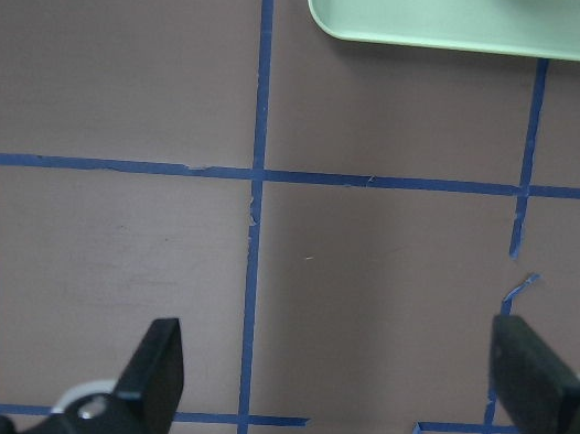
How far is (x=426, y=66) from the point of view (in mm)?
433

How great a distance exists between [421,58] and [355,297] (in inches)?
8.60

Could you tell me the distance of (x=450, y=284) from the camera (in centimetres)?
47.3

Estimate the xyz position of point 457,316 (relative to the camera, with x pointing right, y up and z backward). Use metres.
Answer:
(0.155, -0.093, -0.479)

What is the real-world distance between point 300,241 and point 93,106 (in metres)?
0.212

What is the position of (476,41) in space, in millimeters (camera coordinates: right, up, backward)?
(157, 148, -429)

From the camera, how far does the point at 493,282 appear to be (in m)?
0.473

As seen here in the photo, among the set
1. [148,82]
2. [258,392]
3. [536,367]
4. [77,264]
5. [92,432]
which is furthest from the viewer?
[258,392]

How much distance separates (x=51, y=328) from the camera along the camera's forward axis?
47.2 cm

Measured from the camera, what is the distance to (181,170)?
0.447 m

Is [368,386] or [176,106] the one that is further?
[368,386]

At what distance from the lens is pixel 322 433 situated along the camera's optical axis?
500 mm

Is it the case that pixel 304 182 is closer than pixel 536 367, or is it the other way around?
pixel 536 367

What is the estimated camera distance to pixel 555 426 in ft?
0.351

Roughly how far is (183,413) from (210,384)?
3.9 centimetres

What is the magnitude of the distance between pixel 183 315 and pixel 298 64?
24.5 cm

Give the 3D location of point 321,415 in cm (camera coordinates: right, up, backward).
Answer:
(3.0, -19.0, -49.6)

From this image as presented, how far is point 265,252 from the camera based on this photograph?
0.463 meters

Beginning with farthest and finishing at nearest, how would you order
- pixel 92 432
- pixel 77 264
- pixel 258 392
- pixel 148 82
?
pixel 258 392 > pixel 77 264 > pixel 148 82 > pixel 92 432

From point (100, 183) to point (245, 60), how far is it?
16.3 centimetres

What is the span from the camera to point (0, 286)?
1.522 ft

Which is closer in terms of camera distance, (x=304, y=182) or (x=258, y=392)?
(x=304, y=182)

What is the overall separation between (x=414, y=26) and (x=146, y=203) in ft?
0.895
